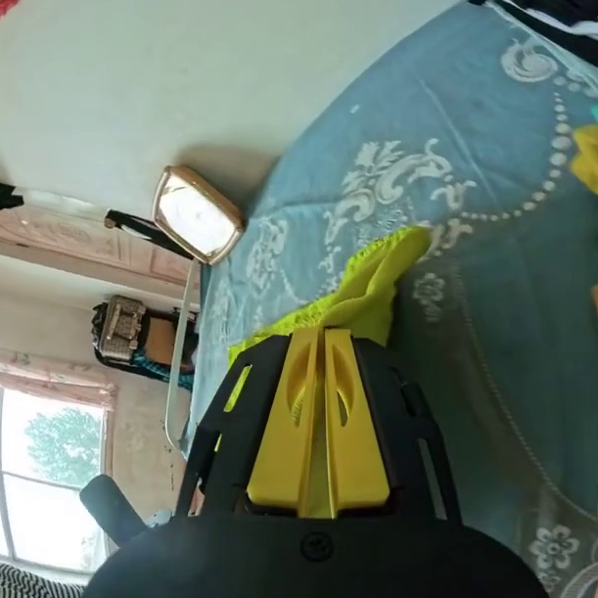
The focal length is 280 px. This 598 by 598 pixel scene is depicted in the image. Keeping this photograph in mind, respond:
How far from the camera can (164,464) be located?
2.780 metres

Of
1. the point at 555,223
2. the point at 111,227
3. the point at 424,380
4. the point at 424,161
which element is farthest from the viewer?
the point at 111,227

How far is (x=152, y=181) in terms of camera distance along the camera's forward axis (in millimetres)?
1035

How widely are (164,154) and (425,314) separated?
104.3cm

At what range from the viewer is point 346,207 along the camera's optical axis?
1.603 feet

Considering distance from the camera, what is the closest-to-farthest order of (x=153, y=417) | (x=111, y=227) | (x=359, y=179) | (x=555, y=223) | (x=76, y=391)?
(x=555, y=223) < (x=359, y=179) < (x=111, y=227) < (x=76, y=391) < (x=153, y=417)

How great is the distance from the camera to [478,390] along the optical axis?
8.35 inches

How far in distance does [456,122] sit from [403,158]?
102 millimetres

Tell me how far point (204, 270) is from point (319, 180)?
0.930 meters

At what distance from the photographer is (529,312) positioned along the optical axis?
189mm

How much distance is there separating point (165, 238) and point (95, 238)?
70.3 cm

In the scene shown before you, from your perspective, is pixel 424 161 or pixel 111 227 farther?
pixel 111 227

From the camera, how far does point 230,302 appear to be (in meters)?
0.964

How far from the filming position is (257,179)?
1.017 m

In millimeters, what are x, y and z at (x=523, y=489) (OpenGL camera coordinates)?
(185, -152, -141)

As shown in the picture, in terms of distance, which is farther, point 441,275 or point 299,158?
point 299,158

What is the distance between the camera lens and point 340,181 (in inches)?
20.94

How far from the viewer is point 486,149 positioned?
264mm

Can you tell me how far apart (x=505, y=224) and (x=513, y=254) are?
0.038 m

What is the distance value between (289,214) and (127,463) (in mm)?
3472

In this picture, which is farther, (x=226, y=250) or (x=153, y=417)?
(x=153, y=417)

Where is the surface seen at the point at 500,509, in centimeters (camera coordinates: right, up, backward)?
(17.3, -17.6, -14.8)

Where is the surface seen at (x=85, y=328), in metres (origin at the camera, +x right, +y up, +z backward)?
(-2.532, -0.265, -2.707)
